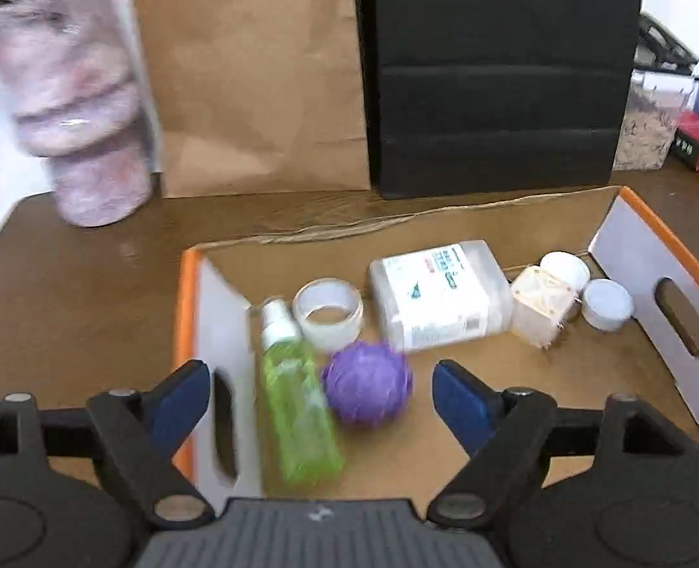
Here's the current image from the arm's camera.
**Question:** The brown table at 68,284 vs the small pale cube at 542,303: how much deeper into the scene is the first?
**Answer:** 7.6 centimeters

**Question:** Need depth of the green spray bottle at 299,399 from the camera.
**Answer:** 26.3 centimeters

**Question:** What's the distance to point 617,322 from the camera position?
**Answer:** 31.3 centimeters

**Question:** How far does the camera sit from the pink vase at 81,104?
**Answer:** 34.0 centimeters

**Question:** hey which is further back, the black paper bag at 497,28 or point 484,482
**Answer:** the black paper bag at 497,28

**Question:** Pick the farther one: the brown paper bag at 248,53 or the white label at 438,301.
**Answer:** the brown paper bag

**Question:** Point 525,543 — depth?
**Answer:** 5.3 centimeters

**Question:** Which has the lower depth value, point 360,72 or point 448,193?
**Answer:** point 360,72

